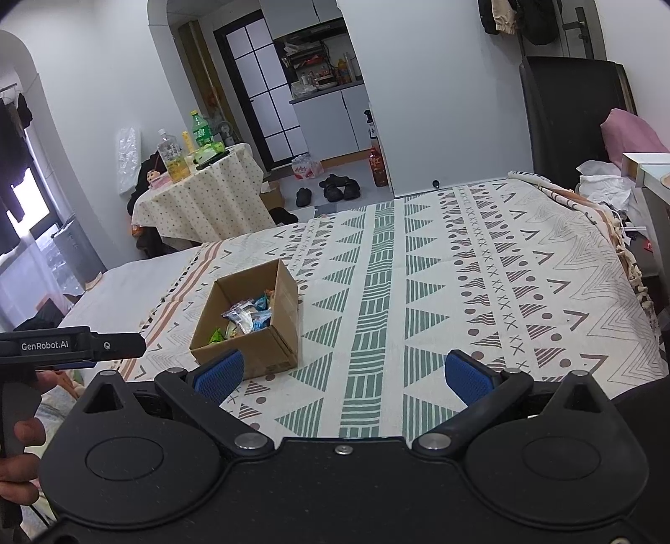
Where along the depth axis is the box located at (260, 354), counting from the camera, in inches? It's roughly 17.7 in from the lens.
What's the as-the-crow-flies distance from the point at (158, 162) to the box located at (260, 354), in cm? Close to 140.1 cm.
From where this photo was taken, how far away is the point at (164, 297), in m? 0.848 m, roughly.
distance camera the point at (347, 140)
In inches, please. Looks like 109.9 in.
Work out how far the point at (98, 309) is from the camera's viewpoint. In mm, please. Roughly 961 mm from the viewpoint.
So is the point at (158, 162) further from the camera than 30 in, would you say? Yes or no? Yes.
